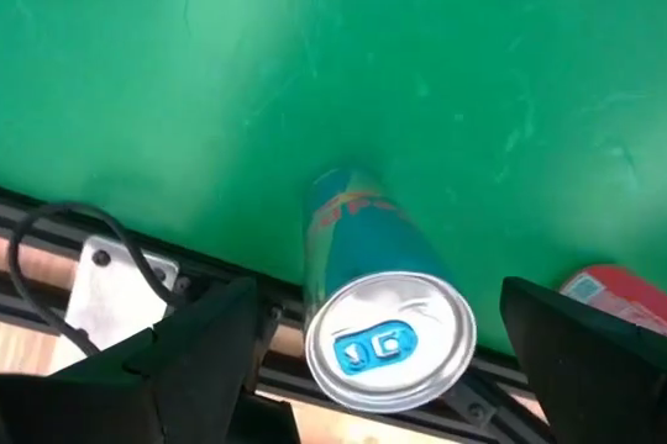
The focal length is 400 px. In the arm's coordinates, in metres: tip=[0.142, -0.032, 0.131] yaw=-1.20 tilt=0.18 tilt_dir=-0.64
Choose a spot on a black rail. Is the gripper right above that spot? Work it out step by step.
Black rail: pixel (193, 278)
Where the gripper would land: (377, 290)
Gap right in the picture ≈ -0.079 m
Gap up in the picture ≈ -0.040 m (as if seen from straight overhead; perspective puts the point's pixel above the landing spot)
Picture right, in the arm's axes = (cos(yaw), sin(yaw)) = (cos(-1.20), sin(-1.20)) = (0.362, -0.932)
Picture up, in the arm's axes = (-sin(yaw), cos(yaw)) = (0.932, 0.362)
Move = gap right × picture right + gap up × picture up = -0.079 × (0.362, -0.932) + (-0.040) × (0.932, 0.362) = (-0.066, 0.059) m
Target = tip + move = (0.142, -0.032) + (-0.066, 0.059) = (0.076, 0.027) m
Distance to move = √((-0.066)² + 0.059²) = 0.089 m
Lined up (within 0.02 m)? 0.089 ≥ 0.02, so no
